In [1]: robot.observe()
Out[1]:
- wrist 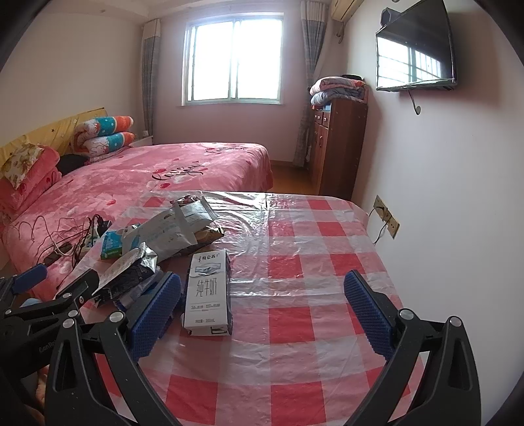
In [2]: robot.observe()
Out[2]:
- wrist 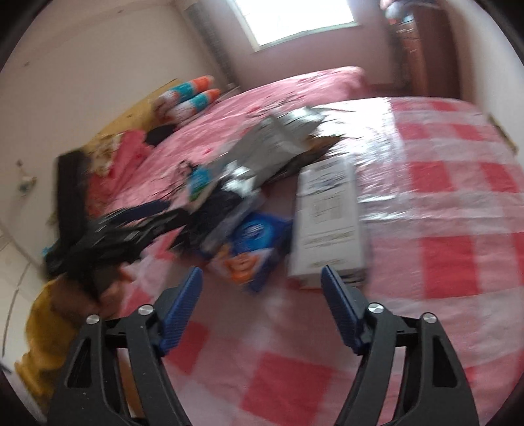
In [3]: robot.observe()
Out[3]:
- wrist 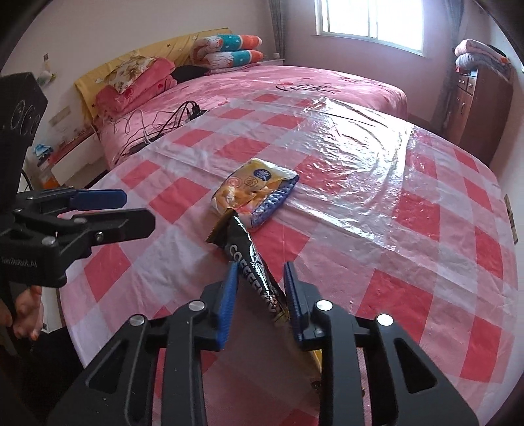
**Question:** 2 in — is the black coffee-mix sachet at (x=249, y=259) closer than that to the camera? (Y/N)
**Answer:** N.

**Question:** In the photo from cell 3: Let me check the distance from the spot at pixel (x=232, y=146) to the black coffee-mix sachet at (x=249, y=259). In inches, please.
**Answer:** 7.7 in.

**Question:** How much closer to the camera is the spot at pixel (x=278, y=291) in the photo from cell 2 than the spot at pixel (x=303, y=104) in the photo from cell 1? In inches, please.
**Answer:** 83.4 in.

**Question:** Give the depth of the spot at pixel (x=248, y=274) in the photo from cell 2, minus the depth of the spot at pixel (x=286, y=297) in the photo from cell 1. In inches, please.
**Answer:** -4.6 in.

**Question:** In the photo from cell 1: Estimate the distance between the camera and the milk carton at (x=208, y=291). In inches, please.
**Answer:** 9.4 in.

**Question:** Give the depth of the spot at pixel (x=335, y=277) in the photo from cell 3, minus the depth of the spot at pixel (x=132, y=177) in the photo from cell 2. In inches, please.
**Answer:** -48.0 in.

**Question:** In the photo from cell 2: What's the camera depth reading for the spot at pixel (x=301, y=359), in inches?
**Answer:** 4.5 in.

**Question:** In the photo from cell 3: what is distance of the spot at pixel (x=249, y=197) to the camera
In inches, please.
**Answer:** 7.0 in.

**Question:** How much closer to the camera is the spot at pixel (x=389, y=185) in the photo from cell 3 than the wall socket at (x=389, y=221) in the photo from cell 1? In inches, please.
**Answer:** 31.1 in.

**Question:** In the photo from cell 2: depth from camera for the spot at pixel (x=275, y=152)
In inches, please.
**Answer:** 8.7 in.

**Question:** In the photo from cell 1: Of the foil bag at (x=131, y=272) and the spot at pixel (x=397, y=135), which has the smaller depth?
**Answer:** The foil bag at (x=131, y=272).

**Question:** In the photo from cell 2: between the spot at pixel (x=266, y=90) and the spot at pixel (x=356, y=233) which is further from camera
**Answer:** The spot at pixel (x=266, y=90).

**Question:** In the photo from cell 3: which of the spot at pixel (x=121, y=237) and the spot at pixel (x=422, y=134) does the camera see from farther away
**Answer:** The spot at pixel (x=422, y=134).

